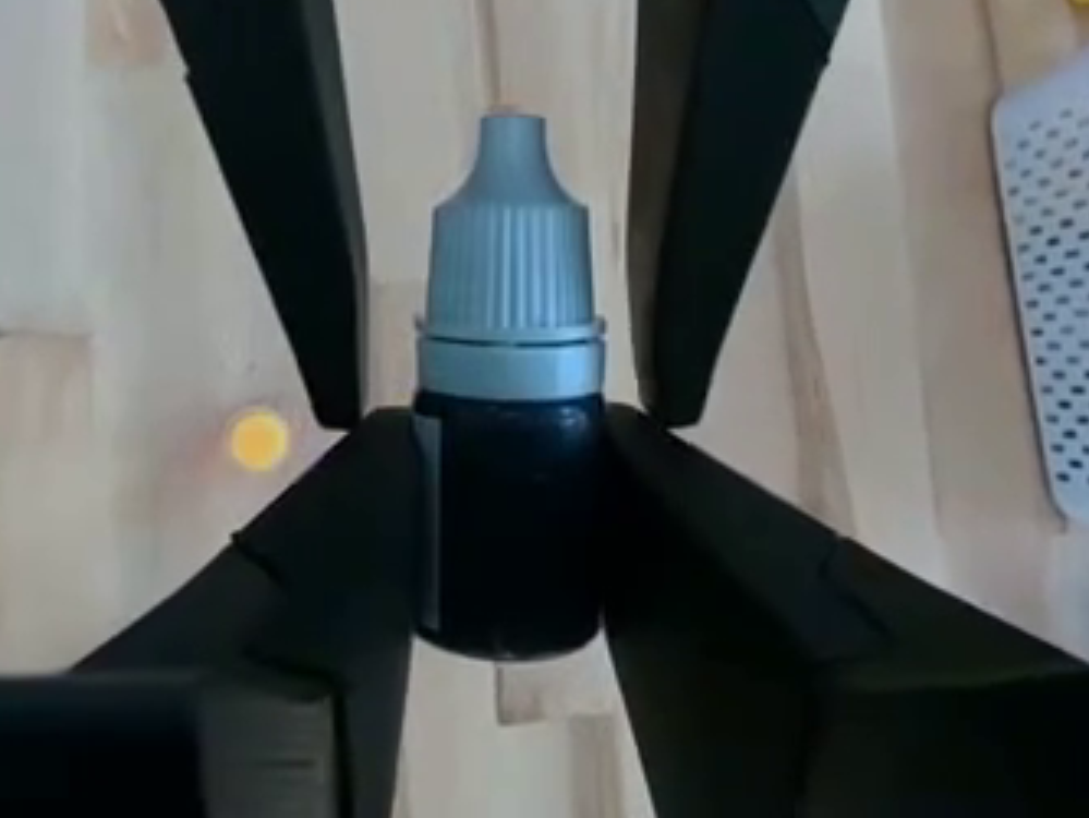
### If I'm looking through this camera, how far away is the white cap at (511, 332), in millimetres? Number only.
93

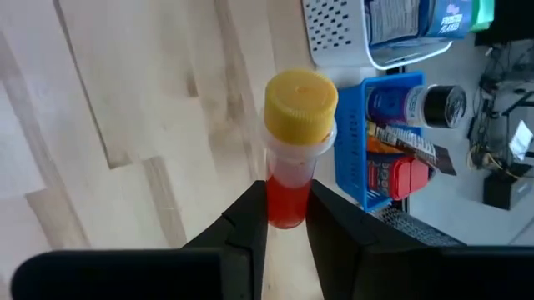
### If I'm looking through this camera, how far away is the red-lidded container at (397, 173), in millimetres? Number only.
291

